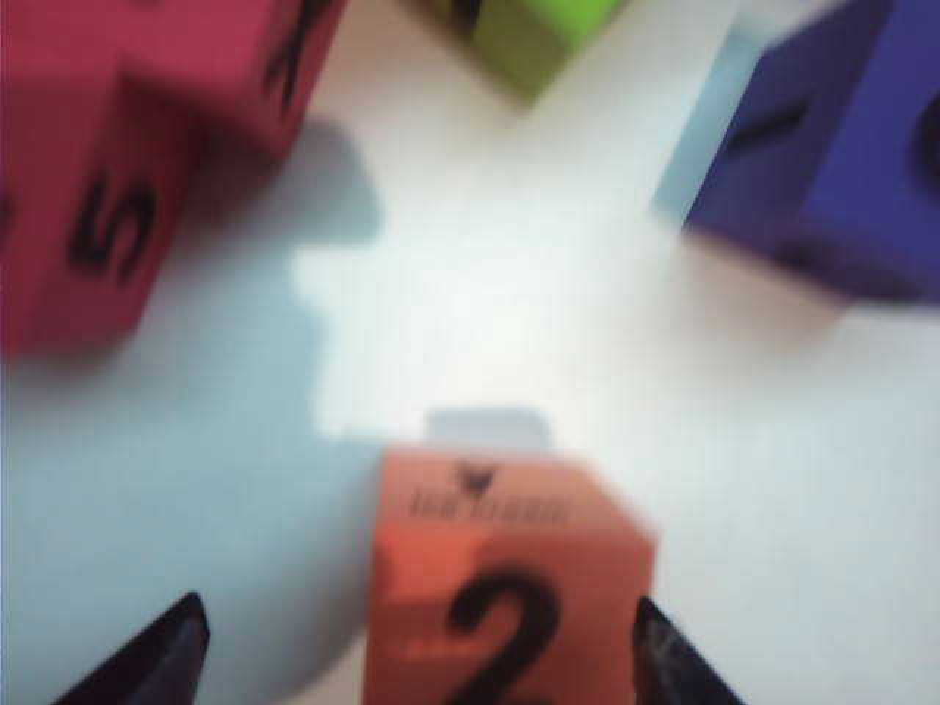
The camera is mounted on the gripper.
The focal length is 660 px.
Is the lime-green block at pixel x=526, y=37 or the orange cube at pixel x=510, y=569 located closer to the gripper's fingertips?
(1) the orange cube (2) the lime-green block
(1)
With a reach of 0.05m from the fingertips, would the gripper be unable to touch the purple block at pixel x=824, y=179 without moving the arm?
(1) Yes (2) No
(1)
